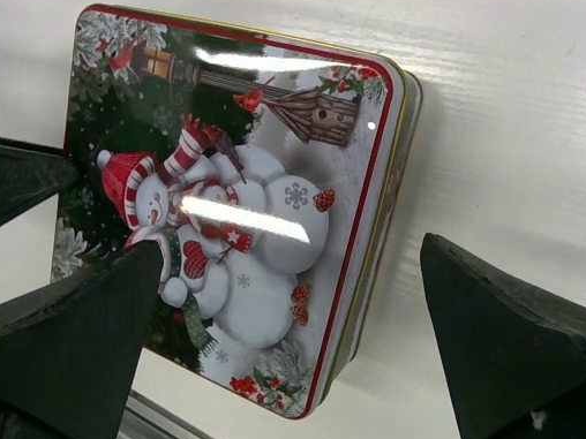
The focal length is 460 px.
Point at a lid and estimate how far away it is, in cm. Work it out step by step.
Position in the image: (227, 145)
Opposite edges: (175, 362), (246, 31)
Size in the image = sqrt((246 - 175)^2 + (362 - 31)^2) = 339 px
True size: about 16.5 cm
Distance from the camera = focal length * true size / size in the image = 460 * 16.5 / 339 = 22.4 cm
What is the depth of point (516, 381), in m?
0.08
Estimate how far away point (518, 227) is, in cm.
21.4
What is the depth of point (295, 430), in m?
0.28
